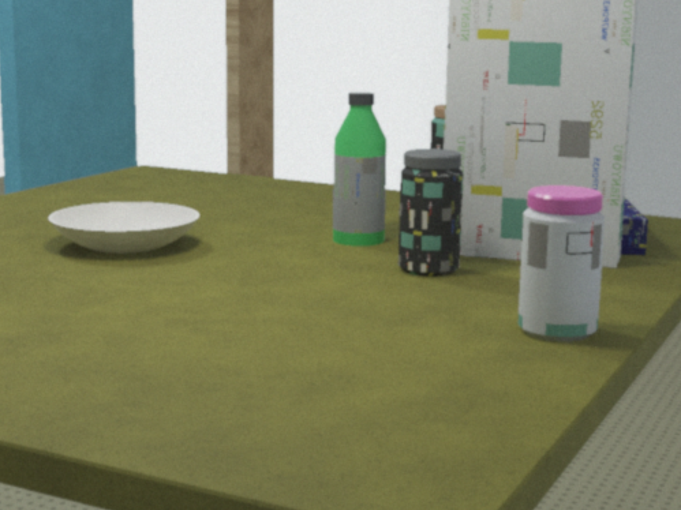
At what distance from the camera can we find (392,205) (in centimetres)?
157.7

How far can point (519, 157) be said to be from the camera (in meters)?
1.246

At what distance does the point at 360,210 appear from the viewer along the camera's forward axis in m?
1.318

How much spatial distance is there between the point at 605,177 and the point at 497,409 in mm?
476

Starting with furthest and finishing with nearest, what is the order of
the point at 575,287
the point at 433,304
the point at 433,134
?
the point at 433,134 > the point at 433,304 > the point at 575,287

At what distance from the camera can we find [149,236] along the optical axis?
1242 millimetres

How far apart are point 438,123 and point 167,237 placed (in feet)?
1.476

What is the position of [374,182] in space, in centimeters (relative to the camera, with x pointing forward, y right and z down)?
(131.6, 3.8, -8.2)

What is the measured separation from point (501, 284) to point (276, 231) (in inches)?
13.34

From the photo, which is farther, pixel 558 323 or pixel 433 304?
pixel 433 304

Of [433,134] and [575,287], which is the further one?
[433,134]

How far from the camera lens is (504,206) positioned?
49.68 inches

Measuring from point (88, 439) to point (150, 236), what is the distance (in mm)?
505

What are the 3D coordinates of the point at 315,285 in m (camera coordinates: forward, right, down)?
(1.152, -0.024, 0.030)

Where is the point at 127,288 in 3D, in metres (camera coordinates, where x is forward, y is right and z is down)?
(1.132, -0.205, 0.032)

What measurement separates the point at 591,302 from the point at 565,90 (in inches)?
12.63

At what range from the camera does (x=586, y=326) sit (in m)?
0.978

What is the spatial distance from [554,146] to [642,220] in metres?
0.146

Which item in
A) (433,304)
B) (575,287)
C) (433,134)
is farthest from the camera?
(433,134)

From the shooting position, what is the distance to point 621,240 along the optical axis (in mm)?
1300

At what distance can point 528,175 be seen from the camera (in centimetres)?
124.7

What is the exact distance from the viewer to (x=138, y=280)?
1.163m
